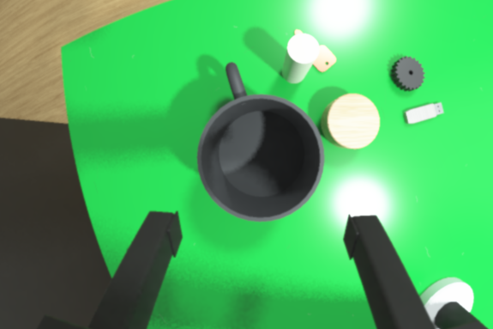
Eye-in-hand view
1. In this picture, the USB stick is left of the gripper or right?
right
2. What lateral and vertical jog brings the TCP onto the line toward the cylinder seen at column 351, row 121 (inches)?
right 3, then up 0
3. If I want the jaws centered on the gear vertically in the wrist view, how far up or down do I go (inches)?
up 2
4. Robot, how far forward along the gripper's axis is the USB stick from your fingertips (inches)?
6
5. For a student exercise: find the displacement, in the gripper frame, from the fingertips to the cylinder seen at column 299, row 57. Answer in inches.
right 1, then up 2, then forward 4
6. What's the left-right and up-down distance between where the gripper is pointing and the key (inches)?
right 2, then up 2
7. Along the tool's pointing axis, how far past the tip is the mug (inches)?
6
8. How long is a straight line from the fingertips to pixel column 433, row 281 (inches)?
11
